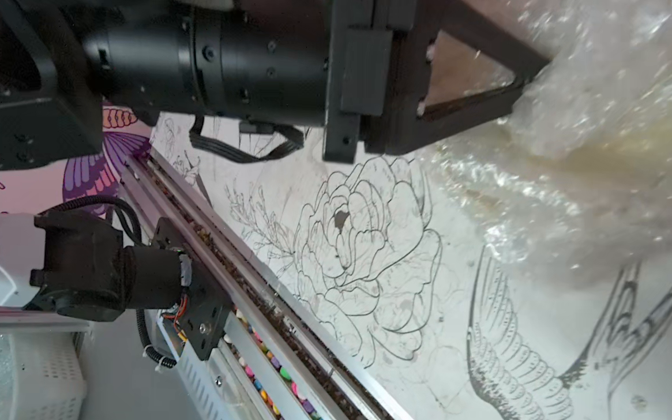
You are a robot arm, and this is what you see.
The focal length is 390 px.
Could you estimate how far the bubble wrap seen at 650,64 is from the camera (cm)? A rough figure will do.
15
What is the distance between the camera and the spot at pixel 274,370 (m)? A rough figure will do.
0.31
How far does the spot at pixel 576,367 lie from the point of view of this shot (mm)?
171
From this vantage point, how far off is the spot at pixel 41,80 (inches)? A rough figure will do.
6
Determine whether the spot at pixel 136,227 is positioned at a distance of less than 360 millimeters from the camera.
no
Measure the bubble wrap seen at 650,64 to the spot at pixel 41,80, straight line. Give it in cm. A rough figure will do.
23
